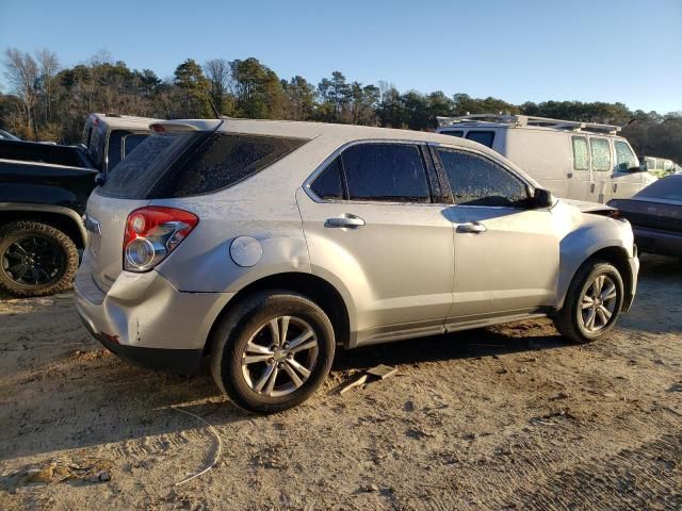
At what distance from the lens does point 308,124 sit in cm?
360

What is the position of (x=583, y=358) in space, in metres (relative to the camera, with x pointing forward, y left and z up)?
(4.46, -2.00, -0.85)

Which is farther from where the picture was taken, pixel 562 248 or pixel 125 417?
pixel 562 248

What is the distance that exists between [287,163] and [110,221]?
110 cm

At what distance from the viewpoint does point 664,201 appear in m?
7.78

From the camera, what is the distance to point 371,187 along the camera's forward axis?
141 inches

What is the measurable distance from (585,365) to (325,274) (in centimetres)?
240

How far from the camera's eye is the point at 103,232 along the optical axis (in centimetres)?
323

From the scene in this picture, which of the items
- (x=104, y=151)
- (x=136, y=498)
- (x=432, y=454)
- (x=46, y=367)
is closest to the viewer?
(x=136, y=498)

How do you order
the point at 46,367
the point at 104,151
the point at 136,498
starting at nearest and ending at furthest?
the point at 136,498 → the point at 46,367 → the point at 104,151

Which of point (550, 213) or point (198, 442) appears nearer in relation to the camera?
point (198, 442)

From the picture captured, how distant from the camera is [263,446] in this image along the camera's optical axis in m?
2.97

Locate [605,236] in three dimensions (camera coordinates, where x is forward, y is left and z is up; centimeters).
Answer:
(468, -230, 16)

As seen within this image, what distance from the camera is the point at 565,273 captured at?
175 inches

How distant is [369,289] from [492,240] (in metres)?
1.12

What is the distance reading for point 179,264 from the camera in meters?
2.90

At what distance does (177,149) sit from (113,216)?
54cm

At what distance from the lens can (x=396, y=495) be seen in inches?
101

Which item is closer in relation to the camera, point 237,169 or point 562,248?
point 237,169

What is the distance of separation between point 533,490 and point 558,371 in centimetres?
171

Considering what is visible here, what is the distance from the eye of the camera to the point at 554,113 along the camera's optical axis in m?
59.0

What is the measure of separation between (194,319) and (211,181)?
0.80 meters

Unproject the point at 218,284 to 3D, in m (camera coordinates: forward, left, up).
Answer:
(2.97, 0.67, -0.16)
